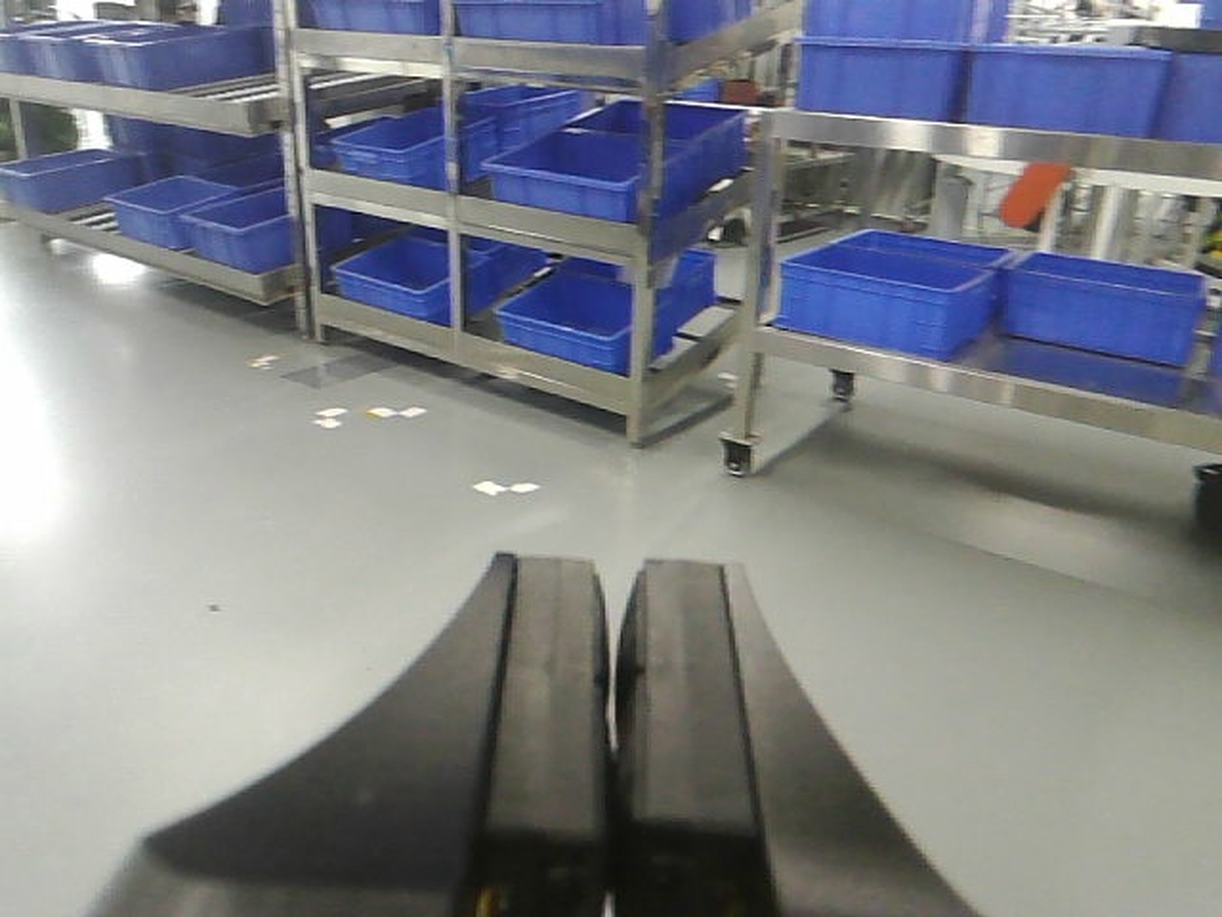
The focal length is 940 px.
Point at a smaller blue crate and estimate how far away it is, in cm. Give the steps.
Pixel: (159, 201)
Opposite edges: (121, 229), (230, 197)
Apparent size = sqrt((230 - 121)**2 + (229 - 197)**2) = 114 px
Actual size ~ 40.2 cm
Distance from the camera = focal length * actual size / apparent size = 940 * 40.2 / 114 = 331.5 cm
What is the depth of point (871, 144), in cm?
191.4
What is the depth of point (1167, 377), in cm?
195.1
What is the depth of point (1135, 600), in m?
1.821
